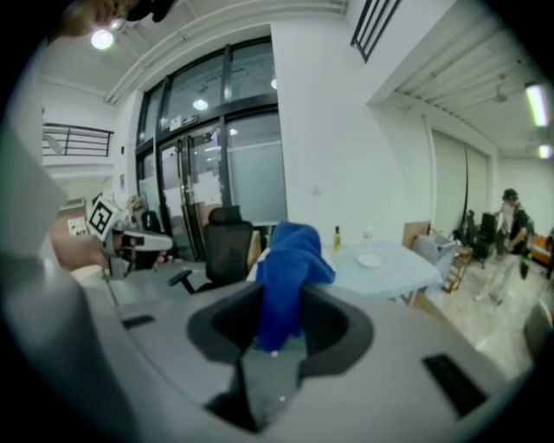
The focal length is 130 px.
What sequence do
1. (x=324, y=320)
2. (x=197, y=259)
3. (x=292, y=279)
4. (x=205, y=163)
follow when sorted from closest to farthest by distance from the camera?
(x=324, y=320) < (x=292, y=279) < (x=205, y=163) < (x=197, y=259)

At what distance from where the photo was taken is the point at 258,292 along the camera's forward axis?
0.09 m

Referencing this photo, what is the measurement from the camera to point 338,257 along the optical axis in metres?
0.87

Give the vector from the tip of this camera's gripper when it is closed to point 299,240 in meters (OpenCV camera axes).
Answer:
(0.023, -0.034, 0.001)

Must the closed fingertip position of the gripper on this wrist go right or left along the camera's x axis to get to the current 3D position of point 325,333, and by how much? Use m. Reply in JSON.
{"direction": "right", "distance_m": 0.037}

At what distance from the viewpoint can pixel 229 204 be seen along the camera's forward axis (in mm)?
2036

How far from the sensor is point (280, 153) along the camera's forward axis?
1.83m

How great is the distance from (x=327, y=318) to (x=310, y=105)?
2.01 meters

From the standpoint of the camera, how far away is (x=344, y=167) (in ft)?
4.72

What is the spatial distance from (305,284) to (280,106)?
198.3 centimetres

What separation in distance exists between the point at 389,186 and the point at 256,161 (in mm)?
1949

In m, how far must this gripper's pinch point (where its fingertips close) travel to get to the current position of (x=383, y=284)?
0.74

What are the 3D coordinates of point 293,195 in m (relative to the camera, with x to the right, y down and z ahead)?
(0.157, -0.289, 1.594)

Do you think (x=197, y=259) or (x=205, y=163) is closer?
(x=205, y=163)

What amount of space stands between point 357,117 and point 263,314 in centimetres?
208.1

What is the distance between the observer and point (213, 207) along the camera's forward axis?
212.2 cm

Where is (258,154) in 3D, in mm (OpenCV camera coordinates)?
(-344, -996, 1884)

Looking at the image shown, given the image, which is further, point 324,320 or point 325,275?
point 325,275

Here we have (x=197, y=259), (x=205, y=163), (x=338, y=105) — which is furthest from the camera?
(x=197, y=259)

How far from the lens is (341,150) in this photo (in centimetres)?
140.1

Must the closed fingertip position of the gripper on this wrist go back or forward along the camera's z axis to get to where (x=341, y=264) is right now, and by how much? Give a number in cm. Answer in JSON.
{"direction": "forward", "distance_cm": 67.4}

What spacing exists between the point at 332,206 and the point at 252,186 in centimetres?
124.4

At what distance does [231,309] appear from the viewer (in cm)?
6.5

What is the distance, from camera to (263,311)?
0.10 meters

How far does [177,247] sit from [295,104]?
3468 mm

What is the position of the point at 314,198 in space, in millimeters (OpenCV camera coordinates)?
(424, -244, 1565)

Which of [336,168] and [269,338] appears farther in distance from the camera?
[336,168]
